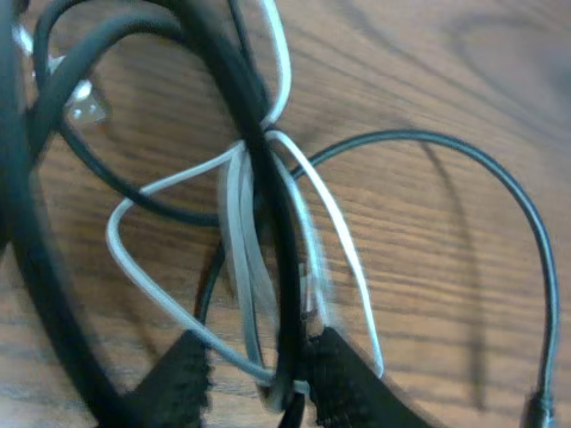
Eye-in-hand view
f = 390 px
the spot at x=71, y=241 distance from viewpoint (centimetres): 13.7
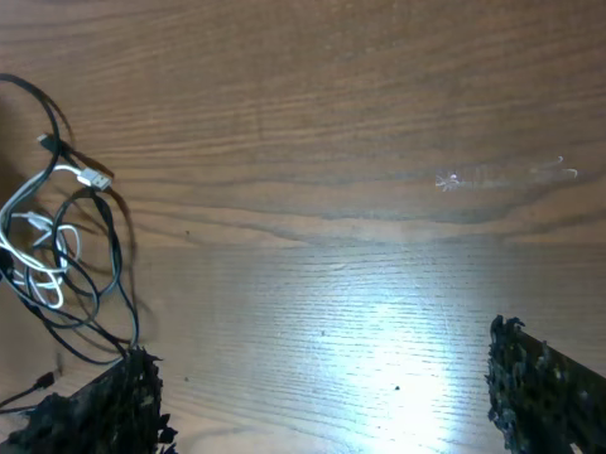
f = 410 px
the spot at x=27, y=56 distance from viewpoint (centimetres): 38.4
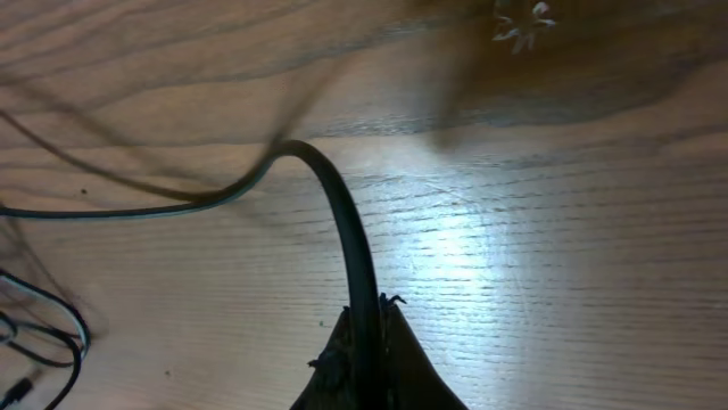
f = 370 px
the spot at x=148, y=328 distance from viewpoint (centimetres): 24.6
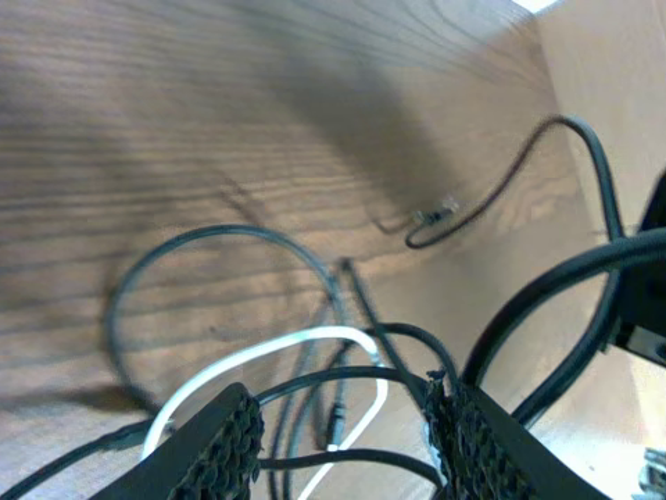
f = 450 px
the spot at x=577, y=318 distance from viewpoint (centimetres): 63.9
